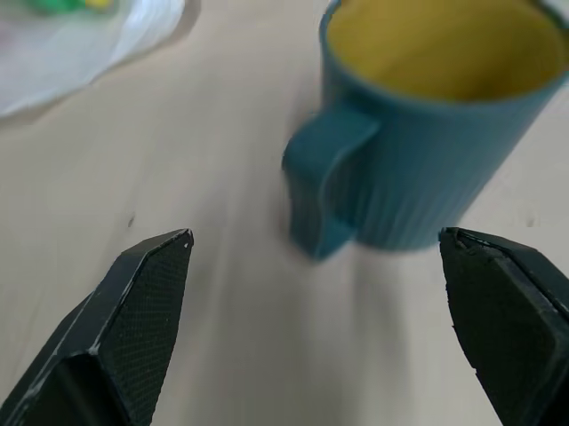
Prompt: Straight-line distance, the surface at (501, 396) to the surface at (204, 204) (mm)?
Response: 145 millimeters

Prompt: Which of the surface at (215, 206) or the surface at (501, 396) is the shorter distance from the camera?
Response: The surface at (501, 396)

Prompt: How far off is the surface at (204, 204) from whoever took this picture (mm)?
Response: 180 millimeters

